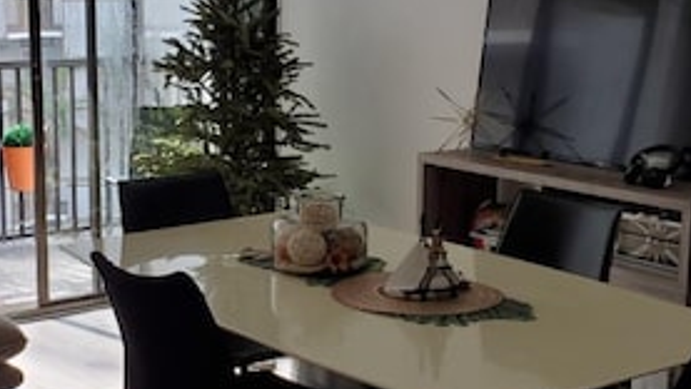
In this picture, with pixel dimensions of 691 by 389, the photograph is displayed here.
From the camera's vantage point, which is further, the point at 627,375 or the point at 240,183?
the point at 240,183

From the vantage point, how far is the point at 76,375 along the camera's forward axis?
433cm

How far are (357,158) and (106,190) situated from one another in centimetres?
112

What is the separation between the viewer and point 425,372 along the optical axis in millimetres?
2151

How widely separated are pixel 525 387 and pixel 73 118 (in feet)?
11.6

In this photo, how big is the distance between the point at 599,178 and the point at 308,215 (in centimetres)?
143

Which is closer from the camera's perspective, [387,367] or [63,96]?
[387,367]

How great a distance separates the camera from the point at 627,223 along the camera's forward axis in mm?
3853

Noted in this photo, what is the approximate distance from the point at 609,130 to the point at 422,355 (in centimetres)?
207

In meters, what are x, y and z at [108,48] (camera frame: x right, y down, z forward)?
(-1.04, -0.64, 5.23)

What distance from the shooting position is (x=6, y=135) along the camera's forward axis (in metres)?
5.75

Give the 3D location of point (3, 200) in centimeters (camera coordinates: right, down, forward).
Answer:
(-177, 3, 616)

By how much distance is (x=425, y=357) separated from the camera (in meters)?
2.24

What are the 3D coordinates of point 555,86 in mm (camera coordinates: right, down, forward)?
(721, -378, 4307)

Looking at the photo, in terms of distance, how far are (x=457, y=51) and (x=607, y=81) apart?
821 mm

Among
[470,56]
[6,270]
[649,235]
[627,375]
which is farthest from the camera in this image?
[6,270]

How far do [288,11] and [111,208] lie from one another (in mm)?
1228

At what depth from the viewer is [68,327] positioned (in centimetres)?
492

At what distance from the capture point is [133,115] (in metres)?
5.35

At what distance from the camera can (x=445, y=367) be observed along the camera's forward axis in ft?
7.17

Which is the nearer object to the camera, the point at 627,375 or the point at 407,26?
the point at 627,375

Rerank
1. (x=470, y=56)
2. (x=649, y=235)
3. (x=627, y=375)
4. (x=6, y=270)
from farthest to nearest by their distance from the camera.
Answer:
1. (x=6, y=270)
2. (x=470, y=56)
3. (x=649, y=235)
4. (x=627, y=375)

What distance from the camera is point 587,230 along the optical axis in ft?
10.6
